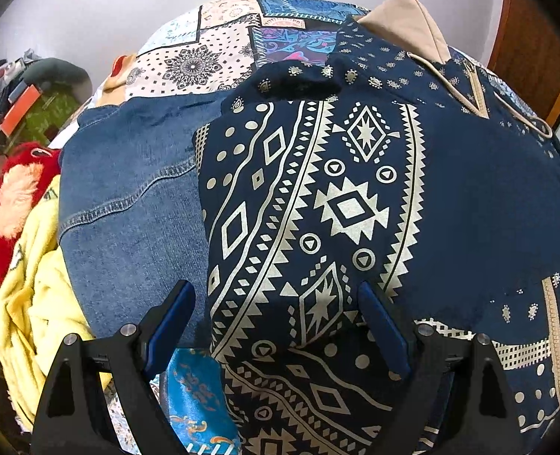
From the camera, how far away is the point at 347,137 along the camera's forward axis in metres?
0.13

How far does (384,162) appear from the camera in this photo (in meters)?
0.12

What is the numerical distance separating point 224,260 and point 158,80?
1.168ft

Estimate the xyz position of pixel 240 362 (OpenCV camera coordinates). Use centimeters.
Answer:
(-2.3, 7.9, 11.5)

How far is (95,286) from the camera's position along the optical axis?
0.14m

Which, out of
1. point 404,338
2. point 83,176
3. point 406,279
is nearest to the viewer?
point 404,338

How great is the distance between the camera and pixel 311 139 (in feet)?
0.43

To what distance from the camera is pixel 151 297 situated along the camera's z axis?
0.444ft

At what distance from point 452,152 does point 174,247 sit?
0.667ft

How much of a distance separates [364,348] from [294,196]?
0.09 meters

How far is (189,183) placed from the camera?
0.17 metres

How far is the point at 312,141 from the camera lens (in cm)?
13.2

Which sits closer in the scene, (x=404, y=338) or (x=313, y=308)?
(x=404, y=338)

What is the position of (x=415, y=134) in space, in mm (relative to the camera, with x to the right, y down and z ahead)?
(90, -60, 124)

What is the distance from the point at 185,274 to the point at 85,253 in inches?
4.06

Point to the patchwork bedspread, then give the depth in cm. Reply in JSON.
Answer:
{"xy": [200, 67], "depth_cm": 30.4}

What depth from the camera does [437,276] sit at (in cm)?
8.9

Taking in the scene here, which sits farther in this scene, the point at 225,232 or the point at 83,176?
the point at 83,176
